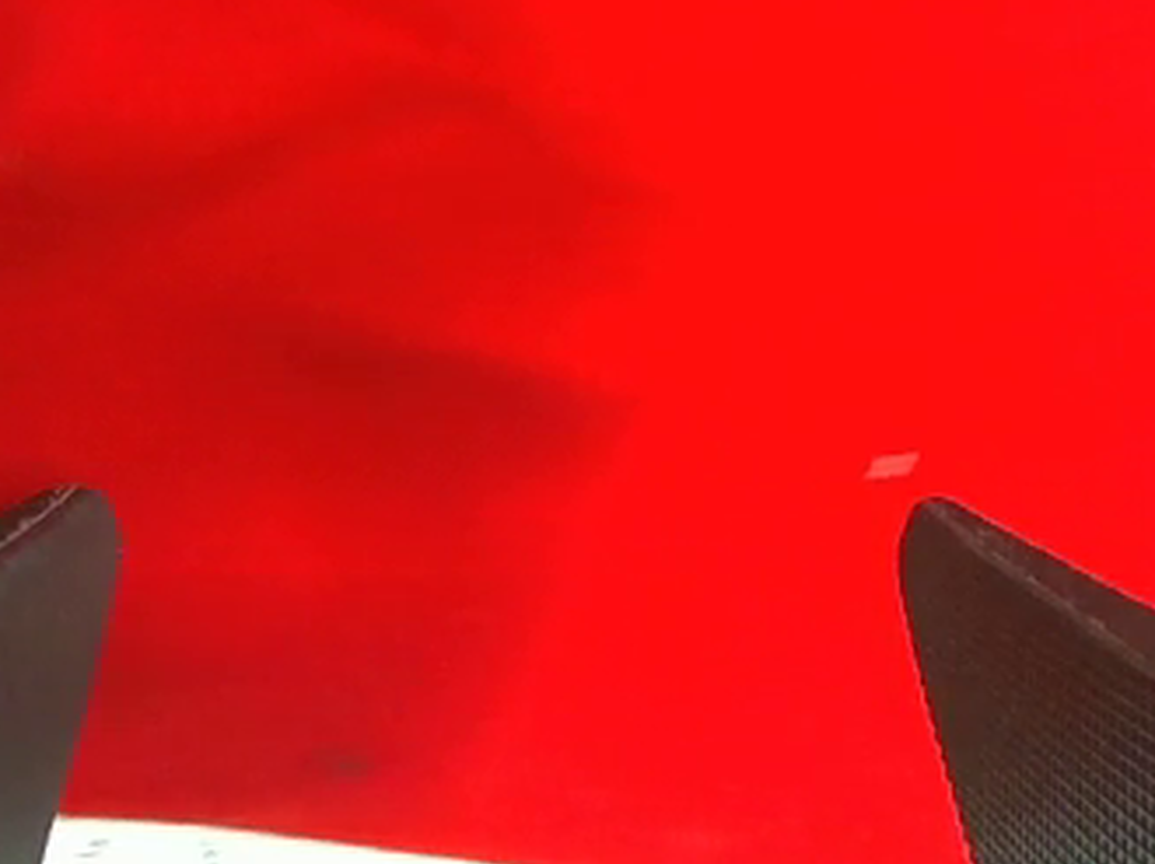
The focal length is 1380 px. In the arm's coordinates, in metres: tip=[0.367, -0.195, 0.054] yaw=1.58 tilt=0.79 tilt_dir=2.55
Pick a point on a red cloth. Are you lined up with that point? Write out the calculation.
Red cloth: at (453, 54)
Spot straight below the gripper: (370, 445)
Error right in the picture ≈ 0.012 m
Error up in the picture ≈ 0.050 m
Picture right, in the arm's axes = (cos(yaw), sin(yaw)) = (cos(1.58), sin(1.58)) = (-0.009, 1.000)
Picture up, in the arm's axes = (-sin(yaw), cos(yaw)) = (-1.000, -0.009)
Move = error right · picture right + error up · picture up = 0.012 · (-0.009, 1.000) + 0.050 · (-1.000, -0.009) = (-0.050, 0.012) m
Goal = tip + move = (0.367, -0.195) + (-0.050, 0.012) = (0.317, -0.183) m
Length of the move = √((-0.050)² + 0.012²) = 0.051 m
Lined up (within 0.02 m)? 0.051 ≥ 0.02, so no
